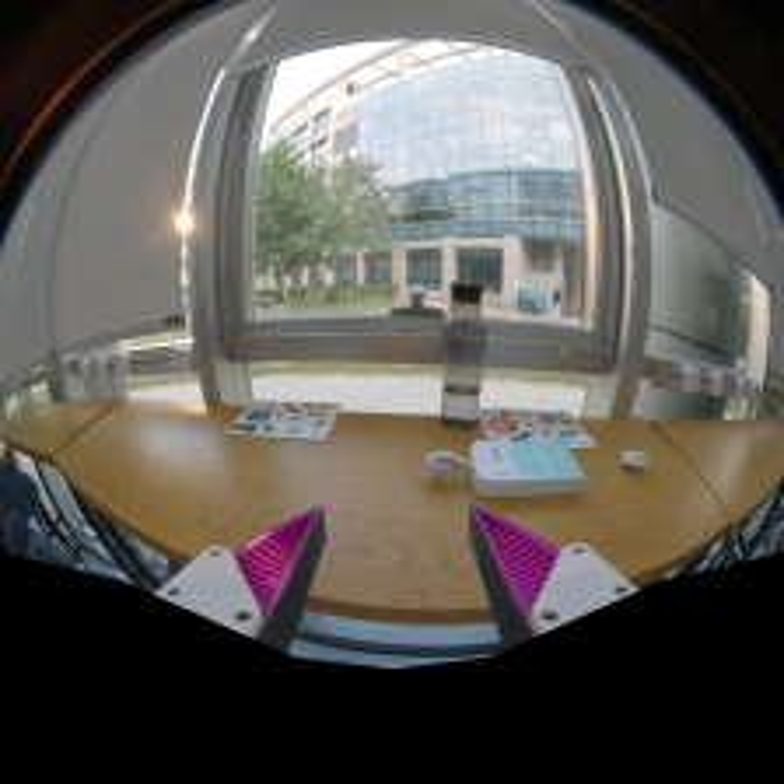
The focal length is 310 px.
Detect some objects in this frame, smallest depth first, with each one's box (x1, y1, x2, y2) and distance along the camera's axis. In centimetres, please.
- white power strip: [472, 441, 588, 497], 37.7 cm
- clear water bottle: [441, 280, 486, 430], 47.7 cm
- sticker sheet: [480, 410, 598, 448], 54.4 cm
- sticker sheet: [224, 402, 340, 441], 56.8 cm

